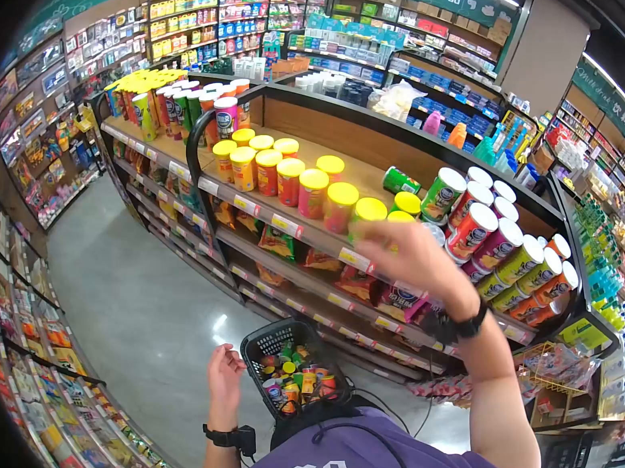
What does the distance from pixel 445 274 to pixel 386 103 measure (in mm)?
713

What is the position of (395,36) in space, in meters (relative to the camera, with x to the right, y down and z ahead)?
(1.008, -2.644, 2.365)

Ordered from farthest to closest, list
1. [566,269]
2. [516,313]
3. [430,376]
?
[430,376]
[516,313]
[566,269]

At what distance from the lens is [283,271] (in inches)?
35.95

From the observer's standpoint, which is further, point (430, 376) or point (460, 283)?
point (430, 376)

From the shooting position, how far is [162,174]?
1.072 meters

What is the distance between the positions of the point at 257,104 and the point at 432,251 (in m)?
0.888

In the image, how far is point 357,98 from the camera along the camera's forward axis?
88.3 cm

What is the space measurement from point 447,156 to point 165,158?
104.4 centimetres

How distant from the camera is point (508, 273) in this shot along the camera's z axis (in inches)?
16.72

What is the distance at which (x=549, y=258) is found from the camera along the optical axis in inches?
14.13

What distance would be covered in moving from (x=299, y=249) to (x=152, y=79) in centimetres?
119.0

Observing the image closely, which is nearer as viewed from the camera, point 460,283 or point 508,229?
point 460,283

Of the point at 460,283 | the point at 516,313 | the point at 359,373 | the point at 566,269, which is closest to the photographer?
the point at 460,283

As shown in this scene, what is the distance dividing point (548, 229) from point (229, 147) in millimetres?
1091

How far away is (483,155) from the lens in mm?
765

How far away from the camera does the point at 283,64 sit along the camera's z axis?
96.0 cm

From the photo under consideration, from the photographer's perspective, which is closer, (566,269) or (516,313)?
(566,269)

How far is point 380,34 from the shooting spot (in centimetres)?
238.4

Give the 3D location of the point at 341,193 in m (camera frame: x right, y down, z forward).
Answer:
(0.065, -0.092, 0.559)

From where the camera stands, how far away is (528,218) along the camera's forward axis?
0.605 meters

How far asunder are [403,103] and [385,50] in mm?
2059

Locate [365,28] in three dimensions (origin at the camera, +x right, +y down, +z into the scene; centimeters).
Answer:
(61.0, -277.8, 240.3)
